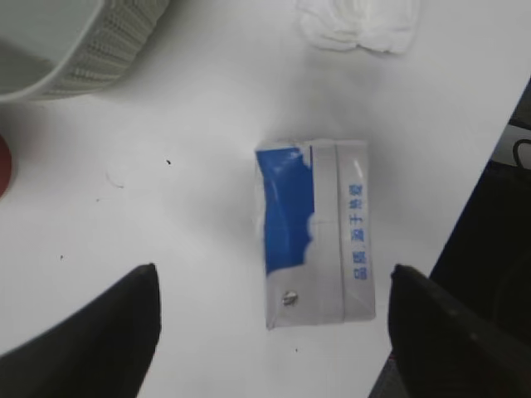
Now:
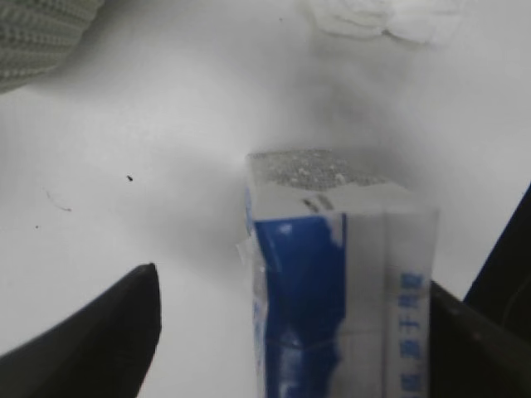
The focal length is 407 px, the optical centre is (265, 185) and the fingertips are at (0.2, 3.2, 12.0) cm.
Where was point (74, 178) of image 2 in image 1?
[126, 162]
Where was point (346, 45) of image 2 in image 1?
[331, 56]
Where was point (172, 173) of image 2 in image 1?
[200, 158]
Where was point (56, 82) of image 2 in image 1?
[116, 90]
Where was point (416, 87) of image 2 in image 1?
[385, 87]
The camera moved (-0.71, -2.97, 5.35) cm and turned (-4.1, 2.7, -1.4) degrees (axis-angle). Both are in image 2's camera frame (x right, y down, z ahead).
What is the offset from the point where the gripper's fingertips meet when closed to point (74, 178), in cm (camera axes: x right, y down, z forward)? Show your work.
Same point in image 1: (126, 162)
Lens distortion: small
With the camera's turn undone = (126, 162) rotated by (4.1, -2.7, 1.4) degrees = (104, 128)
Parallax in y = 128 - 178 = -50 px
Pixels from centre = 128 - 185 = -57 px
Depth = (focal length * move down - pixels from centre * move ahead) / parallax = (407 * (-2.97) - (-57) * 5.35) / (-50) = (-1208.79 - (-304.95)) / (-50) = -903.84 / (-50) = 18.1 cm
Right of the camera = (x - centre x) * depth / focal length = (74 - 265) * 18.1 / 407 = -8.5 cm
Down from the camera = (y - centre y) * depth / focal length = (178 - 185) * 18.1 / 407 = -0.3 cm
From the fingertips = (right, down, depth) - fingertips = (-8.5, -0.3, 18.1) - (0.2, 3.2, 12.0) = (-8.7, -3.5, 6.1) cm
Would the fingertips close on that exact spot? no
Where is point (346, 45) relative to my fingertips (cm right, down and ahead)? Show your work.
Same point in image 1: (331, 56)
Lens distortion: small
With the camera's turn undone = (331, 56) rotated by (4.1, -2.7, 1.4) degrees = (316, 26)
Parallax in x = 316 - 346 = -30 px
Pixels from centre = 316 - 265 = 51 px
Depth = (focal length * move right - pixels from centre * move ahead) / parallax = (407 * (-0.71) - 51 * 5.35) / (-30) = (-288.97 - 272.85) / (-30) = -561.82 / (-30) = 18.7 cm
Right of the camera = (x - centre x) * depth / focal length = (346 - 265) * 18.7 / 407 = 3.7 cm
Down from the camera = (y - centre y) * depth / focal length = (45 - 185) * 18.7 / 407 = -6.4 cm
From the fingertips = (right, down, depth) - fingertips = (3.7, -6.4, 18.7) - (0.2, 3.2, 12.0) = (3.5, -9.6, 6.7) cm
Would the fingertips close on that exact spot? no
